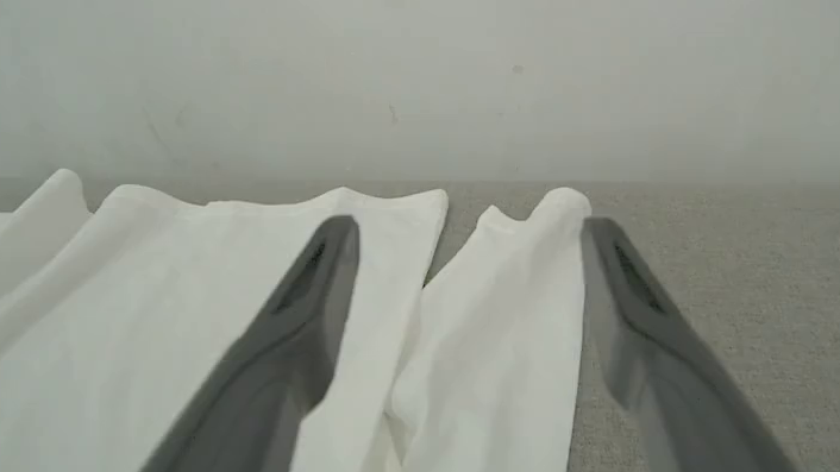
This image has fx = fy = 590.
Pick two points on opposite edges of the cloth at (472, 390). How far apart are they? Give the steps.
Physical span ~ 8.1 cm
Endpoints: (396, 378), (574, 406)
Span in pixels = sqrt((574 - 396)**2 + (406 - 378)**2) = 180 px
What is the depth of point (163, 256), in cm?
36.6
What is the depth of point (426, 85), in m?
0.571
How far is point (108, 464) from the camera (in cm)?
24.8
